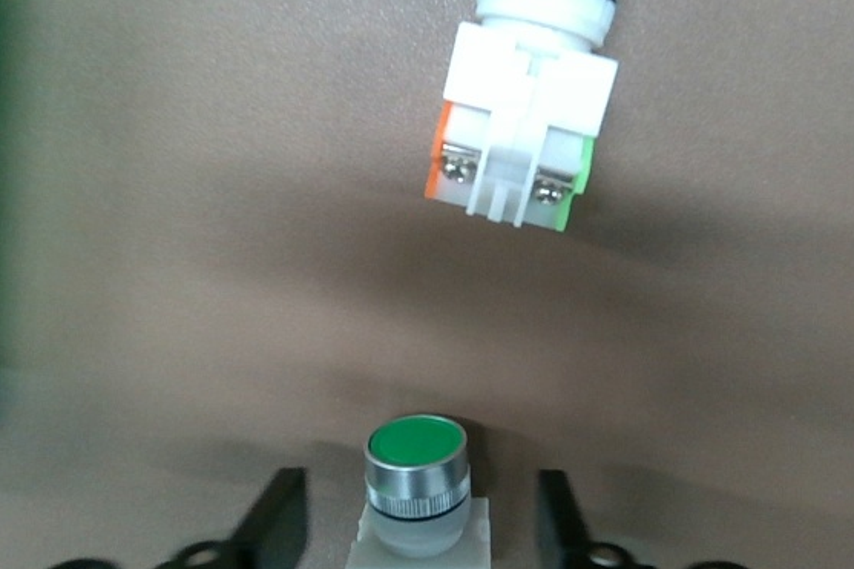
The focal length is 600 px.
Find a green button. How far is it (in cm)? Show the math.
Location: (417, 439)
Edge pixels: (370, 440), (463, 440)
Span in pixels = 463 - 370 = 93 px
Physical span ≈ 2.4 cm
Depth = focal length × physical span / span in pixels = 600 × 2.4 / 93 = 15.5 cm
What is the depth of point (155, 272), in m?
0.159
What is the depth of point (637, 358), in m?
0.160
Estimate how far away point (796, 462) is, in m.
0.166
